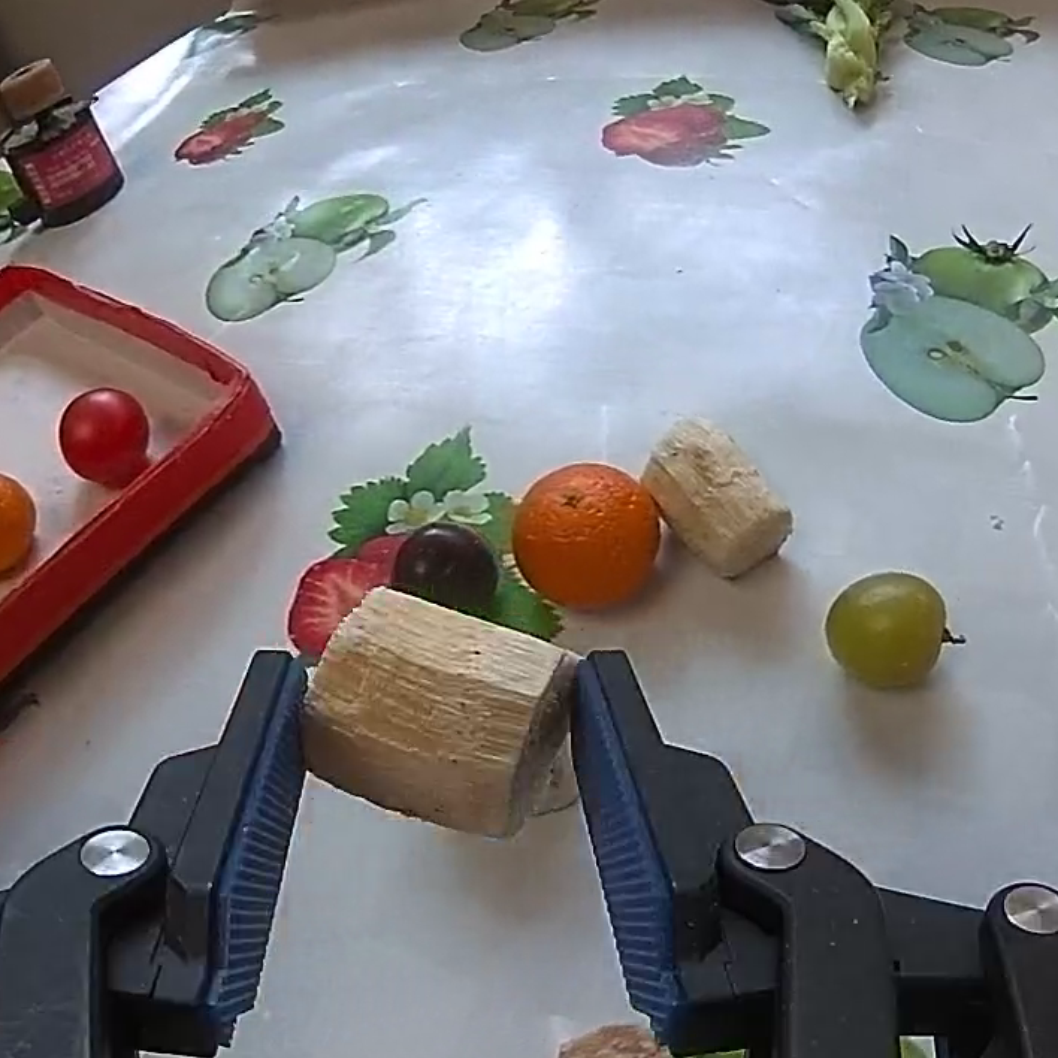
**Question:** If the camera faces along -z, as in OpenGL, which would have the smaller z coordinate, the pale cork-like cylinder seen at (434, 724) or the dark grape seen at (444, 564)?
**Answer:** the dark grape

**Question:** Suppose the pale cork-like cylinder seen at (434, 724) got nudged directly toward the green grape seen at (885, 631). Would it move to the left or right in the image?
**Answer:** right

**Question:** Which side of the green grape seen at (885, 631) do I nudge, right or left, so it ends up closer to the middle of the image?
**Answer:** right

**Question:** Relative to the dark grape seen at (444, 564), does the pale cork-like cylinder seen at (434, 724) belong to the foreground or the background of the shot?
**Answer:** the foreground

